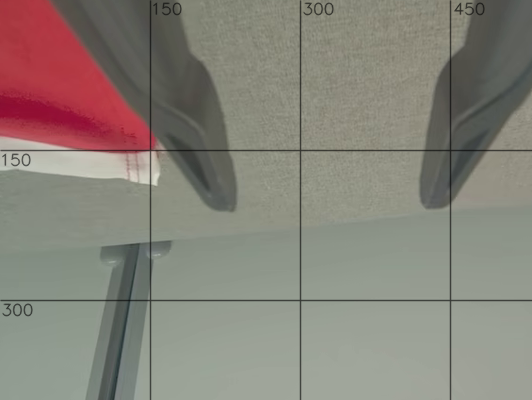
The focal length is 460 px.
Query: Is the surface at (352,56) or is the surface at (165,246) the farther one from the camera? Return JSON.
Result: {"answer": "surface at (165,246)"}
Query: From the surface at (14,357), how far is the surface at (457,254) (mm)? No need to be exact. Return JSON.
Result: {"answer_mm": 644}
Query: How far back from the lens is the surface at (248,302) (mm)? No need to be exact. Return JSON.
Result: {"answer_mm": 641}
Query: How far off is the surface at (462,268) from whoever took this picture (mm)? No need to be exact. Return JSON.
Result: {"answer_mm": 589}
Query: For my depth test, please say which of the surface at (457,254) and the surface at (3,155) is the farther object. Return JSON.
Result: {"answer": "surface at (457,254)"}
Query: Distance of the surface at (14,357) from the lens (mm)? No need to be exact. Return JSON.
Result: {"answer_mm": 683}
